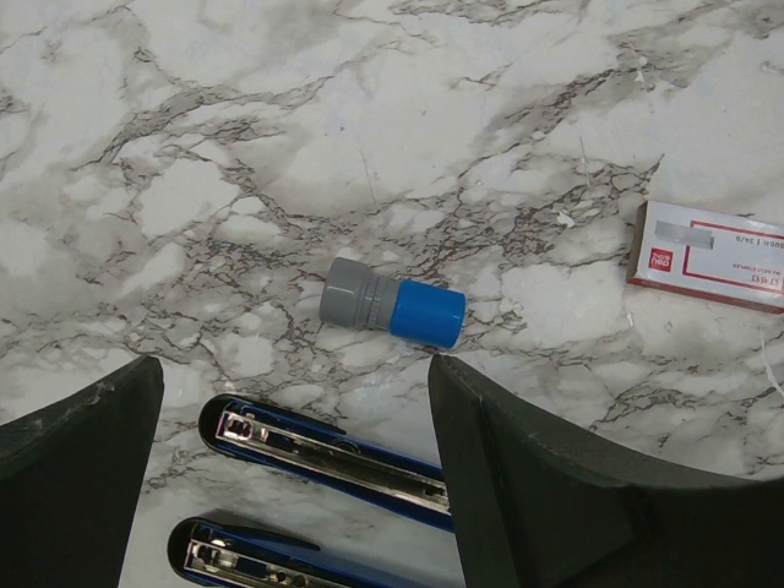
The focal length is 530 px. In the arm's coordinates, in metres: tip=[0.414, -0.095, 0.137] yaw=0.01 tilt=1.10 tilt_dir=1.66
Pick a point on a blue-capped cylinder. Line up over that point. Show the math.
Blue-capped cylinder: at (414, 309)
Where the gripper would land: (339, 390)
Gap right in the picture ≈ 0.037 m
Gap up in the picture ≈ 0.035 m
Picture right, in the arm's axes = (cos(yaw), sin(yaw)) = (cos(0.01), sin(0.01)) = (1.000, 0.010)
Picture up, in the arm's axes = (-sin(yaw), cos(yaw)) = (-0.010, 1.000)
Move = gap right · picture right + gap up · picture up = 0.037 · (1.000, 0.010) + 0.035 · (-0.010, 1.000) = (0.037, 0.035) m
Target = tip + move = (0.414, -0.095) + (0.037, 0.035) = (0.451, -0.060) m
Length of the move = √(0.037² + 0.035²) = 0.051 m
Lined up before moving (within 0.02 m)? 0.051 ≥ 0.02, so no
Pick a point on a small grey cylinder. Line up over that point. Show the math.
Small grey cylinder: at (359, 293)
Where the gripper would land: (339, 390)
Gap right in the picture ≈ 0.012 m
Gap up in the picture ≈ 0.042 m
Picture right, in the arm's axes = (cos(yaw), sin(yaw)) = (cos(0.01), sin(0.01)) = (1.000, 0.010)
Picture up, in the arm's axes = (-sin(yaw), cos(yaw)) = (-0.010, 1.000)
Move = gap right · picture right + gap up · picture up = 0.012 · (1.000, 0.010) + 0.042 · (-0.010, 1.000) = (0.012, 0.042) m
Target = tip + move = (0.414, -0.095) + (0.012, 0.042) = (0.426, -0.053) m
Length of the move = √(0.012² + 0.042²) = 0.044 m
Lined up before moving (within 0.02 m)? 0.044 ≥ 0.02, so no
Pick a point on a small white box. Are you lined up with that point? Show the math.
Small white box: at (724, 257)
Where the gripper would land: (339, 390)
Gap right in the picture ≈ 0.180 m
Gap up in the picture ≈ 0.058 m
Picture right, in the arm's axes = (cos(yaw), sin(yaw)) = (cos(0.01), sin(0.01)) = (1.000, 0.010)
Picture up, in the arm's axes = (-sin(yaw), cos(yaw)) = (-0.010, 1.000)
Move = gap right · picture right + gap up · picture up = 0.180 · (1.000, 0.010) + 0.058 · (-0.010, 1.000) = (0.179, 0.060) m
Target = tip + move = (0.414, -0.095) + (0.179, 0.060) = (0.593, -0.035) m
Length of the move = √(0.179² + 0.060²) = 0.189 m
Lined up (within 0.02 m)? 0.189 ≥ 0.02, so no
